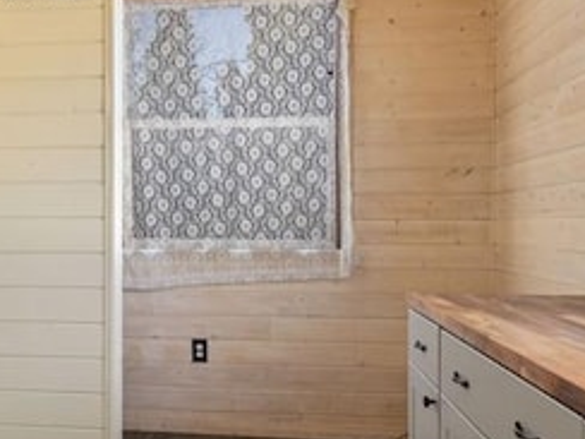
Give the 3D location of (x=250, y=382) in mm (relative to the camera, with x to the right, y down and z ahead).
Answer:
(-238, 850, 3633)

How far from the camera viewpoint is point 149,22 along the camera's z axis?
3614 mm

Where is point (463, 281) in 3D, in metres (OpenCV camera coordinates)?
(0.82, 0.31, 3.67)

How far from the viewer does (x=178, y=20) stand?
3616 millimetres

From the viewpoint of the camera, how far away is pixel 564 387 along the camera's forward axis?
118 cm

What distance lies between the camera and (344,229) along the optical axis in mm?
3622

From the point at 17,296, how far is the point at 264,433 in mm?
1690

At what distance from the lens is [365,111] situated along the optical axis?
3662mm

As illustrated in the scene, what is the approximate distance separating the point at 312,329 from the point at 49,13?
203 centimetres

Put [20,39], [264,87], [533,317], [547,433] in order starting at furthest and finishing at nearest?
[264,87]
[20,39]
[533,317]
[547,433]

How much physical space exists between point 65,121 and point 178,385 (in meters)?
1.74

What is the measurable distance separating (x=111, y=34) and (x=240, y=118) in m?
1.25

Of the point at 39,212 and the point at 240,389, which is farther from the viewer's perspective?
the point at 240,389

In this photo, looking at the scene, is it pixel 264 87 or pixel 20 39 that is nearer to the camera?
pixel 20 39

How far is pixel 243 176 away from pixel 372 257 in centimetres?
77

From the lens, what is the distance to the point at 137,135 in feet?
11.8

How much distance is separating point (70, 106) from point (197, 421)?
1.92 meters

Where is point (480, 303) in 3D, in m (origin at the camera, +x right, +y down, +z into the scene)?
(0.52, 0.25, 2.14)

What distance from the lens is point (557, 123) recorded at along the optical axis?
2.84 m

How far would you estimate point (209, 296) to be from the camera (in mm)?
3626

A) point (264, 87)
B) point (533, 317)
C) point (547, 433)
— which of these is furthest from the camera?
point (264, 87)

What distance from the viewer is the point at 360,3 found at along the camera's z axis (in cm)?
366
